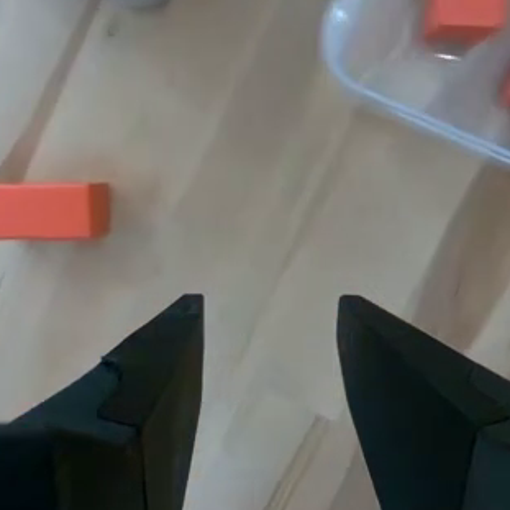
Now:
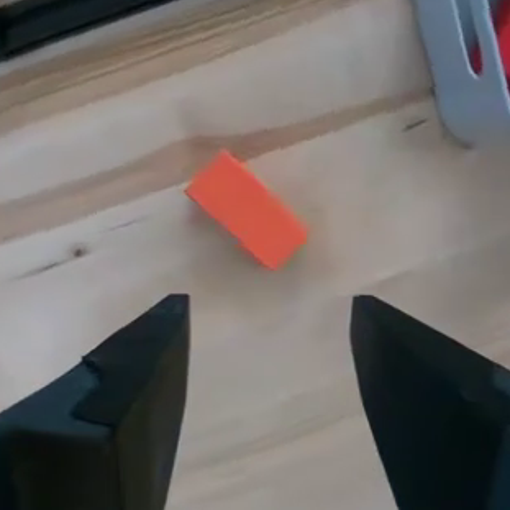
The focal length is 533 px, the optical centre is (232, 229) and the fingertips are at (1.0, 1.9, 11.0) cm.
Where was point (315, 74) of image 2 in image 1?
[13, 64]
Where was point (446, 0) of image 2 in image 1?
out of view
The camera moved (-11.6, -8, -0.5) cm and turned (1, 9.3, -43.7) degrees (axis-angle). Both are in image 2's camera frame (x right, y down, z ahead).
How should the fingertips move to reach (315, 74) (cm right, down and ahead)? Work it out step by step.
Same point in image 1: (13, 64)
Lens distortion: small
Corrected for the turn = (13, 64) rotated by (-1, -9.3, 43.7) degrees = (102, -79)
Disparity in x = 102 - 315 = -213 px
Pixels from centre = 102 - 232 = -130 px
Depth = (focal length * move right - pixels from centre * move ahead) / disparity = (533 * (-11.6) - (-130) * (-0.5)) / (-213) = (-6182.8 - 65) / (-213) = -6247.8 / (-213) = 29.3 cm
Right of the camera = (x - centre x) * depth / focal length = (315 - 232) * 29.3 / 533 = 4.6 cm
Down from the camera = (y - centre y) * depth / focal length = (74 - 229) * 29.3 / 533 = -8.5 cm
From the fingertips = (right, down, depth) - fingertips = (4.6, -8.5, 29.3) - (1.0, 1.9, 11.0) = (3.6, -10.4, 18.3) cm
Between the fingers? no
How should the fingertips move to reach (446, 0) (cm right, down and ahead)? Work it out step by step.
Same point in image 1: out of view, so can't triangulate
Depth by eye ~ 25.2 cm
Right of the camera ~ 10.3 cm
Down from the camera ~ -10.9 cm
From the fingertips = (right, down, depth) - fingertips = (10.3, -10.9, 25.2) - (1.0, 1.9, 11.0) = (9.3, -12.8, 14.2) cm
Between the fingers? no
